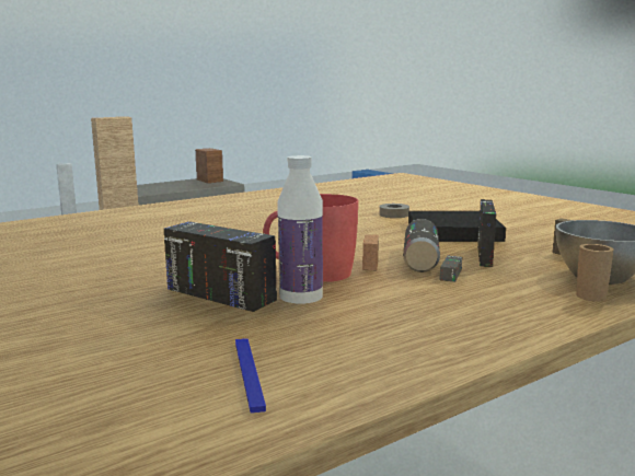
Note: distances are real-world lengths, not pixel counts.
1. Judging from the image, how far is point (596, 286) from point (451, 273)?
Roughly 18.0 centimetres.
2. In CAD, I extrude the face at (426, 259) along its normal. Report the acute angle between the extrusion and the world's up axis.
Roughly 90°.
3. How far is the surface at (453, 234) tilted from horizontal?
Roughly 90°.
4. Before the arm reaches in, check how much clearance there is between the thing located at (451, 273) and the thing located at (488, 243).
Roughly 3.5 centimetres.
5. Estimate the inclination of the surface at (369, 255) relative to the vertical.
Roughly 0°.
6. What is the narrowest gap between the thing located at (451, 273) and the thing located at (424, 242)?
Roughly 0.7 centimetres.
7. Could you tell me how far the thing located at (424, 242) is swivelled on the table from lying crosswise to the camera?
Roughly 81°.
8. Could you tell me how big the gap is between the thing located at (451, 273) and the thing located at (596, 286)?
Roughly 15.2 centimetres.
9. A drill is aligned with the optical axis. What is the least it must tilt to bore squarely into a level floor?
Roughly 75°.
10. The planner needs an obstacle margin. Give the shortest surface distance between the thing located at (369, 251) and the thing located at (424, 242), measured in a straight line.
Roughly 3.8 centimetres.
